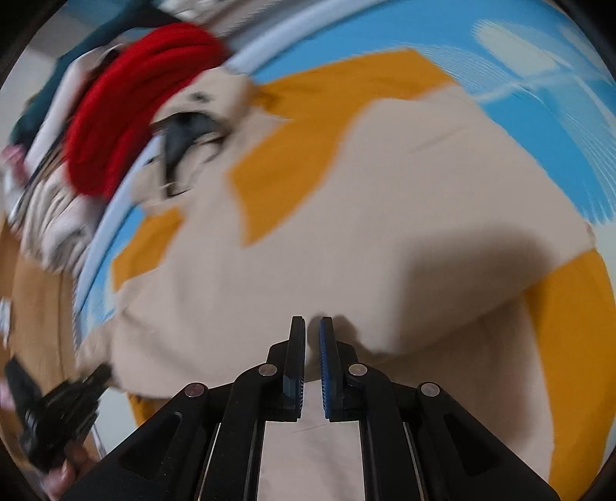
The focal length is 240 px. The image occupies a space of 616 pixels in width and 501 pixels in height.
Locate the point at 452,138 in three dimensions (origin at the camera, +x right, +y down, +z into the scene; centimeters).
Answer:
(10.2, -8.7, 13.1)

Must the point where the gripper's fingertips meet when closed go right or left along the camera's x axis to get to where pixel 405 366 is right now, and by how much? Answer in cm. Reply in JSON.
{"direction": "right", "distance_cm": 5.5}

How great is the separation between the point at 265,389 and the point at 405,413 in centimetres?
4.9

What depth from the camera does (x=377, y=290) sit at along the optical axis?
13.4 centimetres

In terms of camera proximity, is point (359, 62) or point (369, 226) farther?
point (359, 62)

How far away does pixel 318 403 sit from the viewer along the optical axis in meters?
0.137

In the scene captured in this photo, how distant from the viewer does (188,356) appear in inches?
7.36

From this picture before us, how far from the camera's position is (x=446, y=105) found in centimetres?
13.7

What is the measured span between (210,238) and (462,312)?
0.679ft

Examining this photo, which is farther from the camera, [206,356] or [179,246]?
[179,246]

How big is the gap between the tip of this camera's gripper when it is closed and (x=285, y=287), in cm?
4.1

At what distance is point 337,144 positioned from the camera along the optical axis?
6.60 inches

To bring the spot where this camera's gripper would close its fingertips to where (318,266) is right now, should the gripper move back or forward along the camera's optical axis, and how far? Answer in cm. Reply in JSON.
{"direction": "forward", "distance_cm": 2.5}

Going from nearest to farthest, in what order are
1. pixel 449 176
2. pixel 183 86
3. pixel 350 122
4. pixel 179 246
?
pixel 449 176, pixel 350 122, pixel 179 246, pixel 183 86

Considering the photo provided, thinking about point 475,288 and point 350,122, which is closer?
point 475,288

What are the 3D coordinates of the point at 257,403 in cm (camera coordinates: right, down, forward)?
(-1.6, 4.3, 6.3)

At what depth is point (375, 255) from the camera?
13.9 centimetres

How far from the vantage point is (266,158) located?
0.626ft

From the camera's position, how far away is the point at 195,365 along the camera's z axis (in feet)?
0.598

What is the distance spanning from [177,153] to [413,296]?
0.330m

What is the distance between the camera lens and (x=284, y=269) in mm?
165

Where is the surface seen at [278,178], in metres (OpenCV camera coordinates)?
(-0.024, -0.066, 0.181)

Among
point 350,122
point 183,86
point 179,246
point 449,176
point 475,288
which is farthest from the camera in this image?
point 183,86

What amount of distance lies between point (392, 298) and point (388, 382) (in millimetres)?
65

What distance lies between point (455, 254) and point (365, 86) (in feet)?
0.575

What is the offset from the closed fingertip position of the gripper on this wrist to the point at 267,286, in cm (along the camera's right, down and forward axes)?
(-3.0, -1.8, 3.9)

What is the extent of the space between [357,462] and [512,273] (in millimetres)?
152
